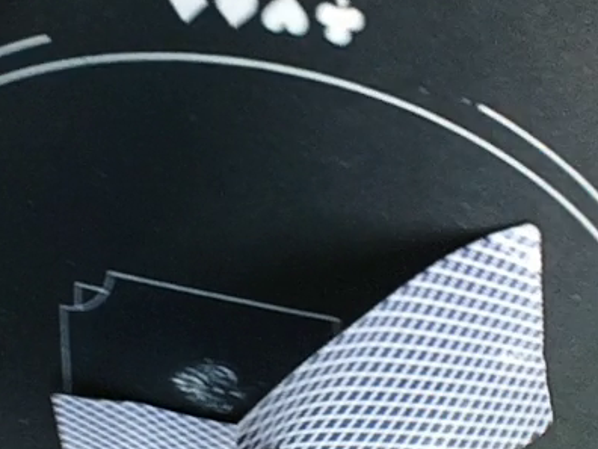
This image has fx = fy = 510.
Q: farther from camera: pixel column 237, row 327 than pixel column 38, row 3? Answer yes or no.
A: yes
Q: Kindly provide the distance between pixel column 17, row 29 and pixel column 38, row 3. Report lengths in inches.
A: approximately 0.3 inches
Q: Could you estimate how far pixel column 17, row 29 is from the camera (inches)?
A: approximately 4.0 inches
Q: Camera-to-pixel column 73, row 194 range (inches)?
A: approximately 4.5 inches
